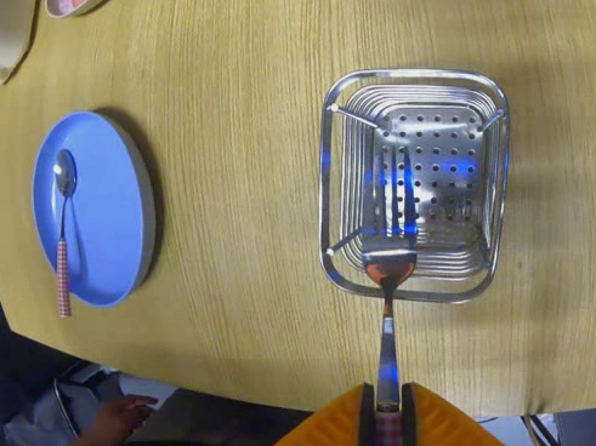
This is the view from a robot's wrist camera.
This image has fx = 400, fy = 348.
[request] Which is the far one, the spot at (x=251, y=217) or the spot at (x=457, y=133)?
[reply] The spot at (x=251, y=217) lies farther out.
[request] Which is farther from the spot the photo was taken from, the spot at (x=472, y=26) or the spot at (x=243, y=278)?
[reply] The spot at (x=243, y=278) is the farther one.
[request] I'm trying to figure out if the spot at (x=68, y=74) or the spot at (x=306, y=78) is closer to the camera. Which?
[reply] The spot at (x=306, y=78) is nearer the lens.
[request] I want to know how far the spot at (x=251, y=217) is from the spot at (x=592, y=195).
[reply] I get 0.237 m.
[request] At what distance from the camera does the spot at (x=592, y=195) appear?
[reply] Around 0.192 m.
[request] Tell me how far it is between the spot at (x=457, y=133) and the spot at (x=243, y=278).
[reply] It's about 0.202 m.
